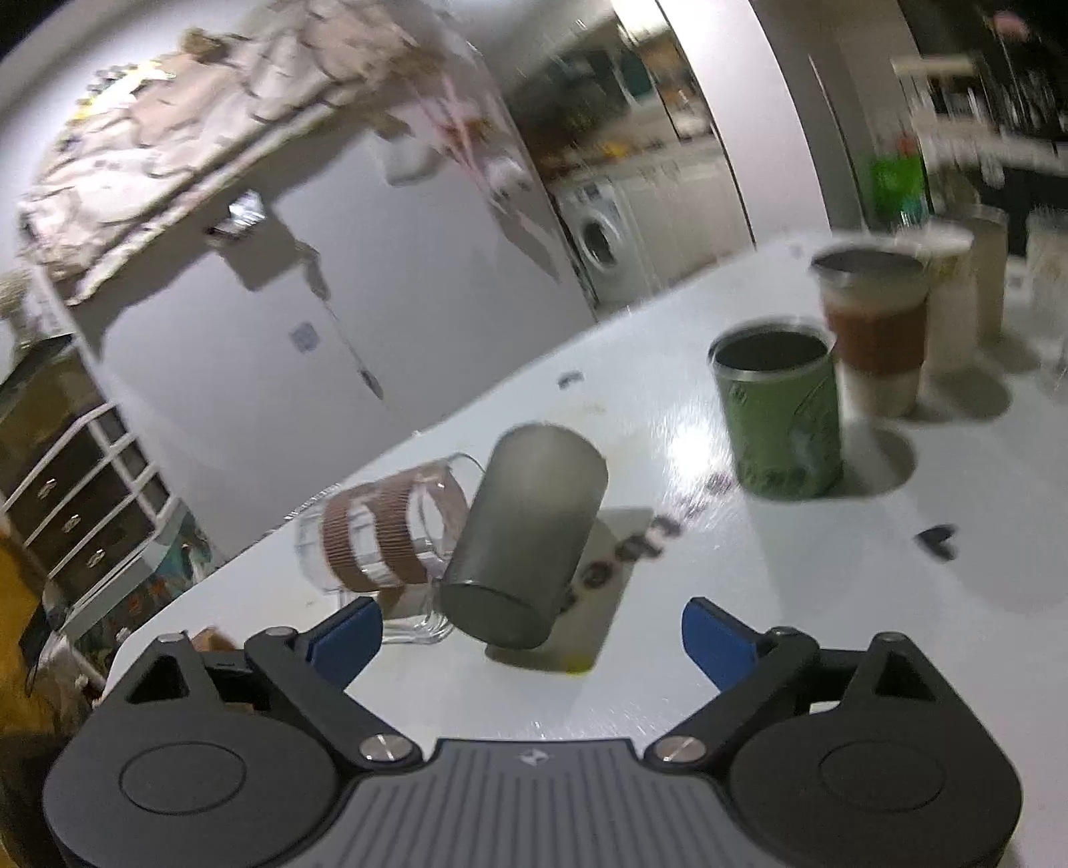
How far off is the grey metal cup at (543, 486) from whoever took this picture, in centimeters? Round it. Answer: That's 26 centimetres.
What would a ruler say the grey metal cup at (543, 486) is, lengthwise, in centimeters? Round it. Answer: It comes to about 12 centimetres.
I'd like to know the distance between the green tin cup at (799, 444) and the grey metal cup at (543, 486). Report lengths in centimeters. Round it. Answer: They're about 14 centimetres apart.
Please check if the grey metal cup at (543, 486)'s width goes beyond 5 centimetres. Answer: yes
